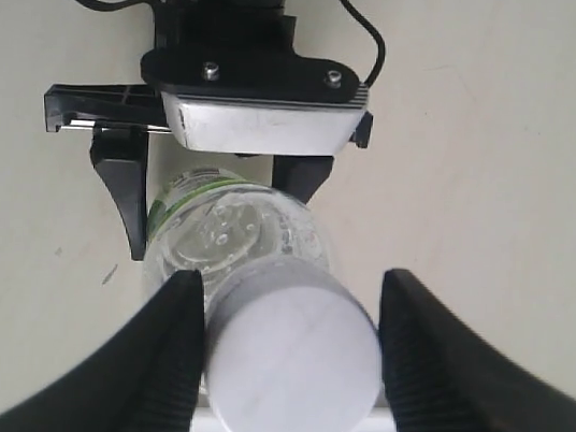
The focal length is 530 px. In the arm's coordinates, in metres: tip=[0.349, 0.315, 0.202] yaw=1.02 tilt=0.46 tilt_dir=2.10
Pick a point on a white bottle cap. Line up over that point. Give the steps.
White bottle cap: at (292, 365)
Spot straight below the gripper: (294, 311)
Offset right in the image ≈ -0.004 m
Offset up in the image ≈ -0.007 m
Image right, in the arm's axes = (cos(yaw), sin(yaw)) = (cos(1.02), sin(1.02)) = (0.523, 0.852)
Image up, in the arm's axes = (-sin(yaw), cos(yaw)) = (-0.852, 0.523)
Move = offset right × image right + offset up × image up = -0.004 × (0.523, 0.852) + (-0.007) × (-0.852, 0.523) = (0.004, -0.007) m
New position = tip + move = (0.349, 0.315) + (0.004, -0.007) = (0.353, 0.308) m
Distance to move = √(0.004² + (-0.007)²) = 0.008 m
Lined up before the move (within 0.02 m)? 0.008 < 0.02, so yes
